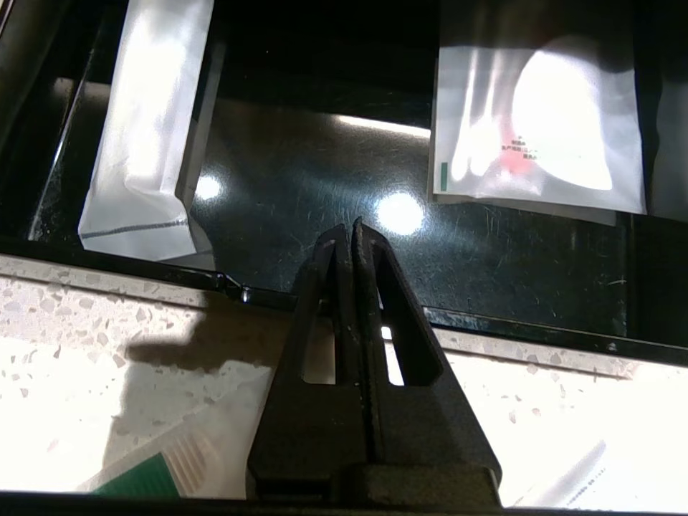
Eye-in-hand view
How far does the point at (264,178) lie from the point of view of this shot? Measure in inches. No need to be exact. 7 in
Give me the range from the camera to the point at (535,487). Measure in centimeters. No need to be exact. 14 cm
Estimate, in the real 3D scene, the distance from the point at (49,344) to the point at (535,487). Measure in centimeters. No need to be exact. 16 cm
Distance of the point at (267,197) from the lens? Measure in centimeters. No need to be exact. 17 cm
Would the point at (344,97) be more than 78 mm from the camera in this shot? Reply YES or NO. YES
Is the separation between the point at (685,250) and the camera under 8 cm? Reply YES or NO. NO
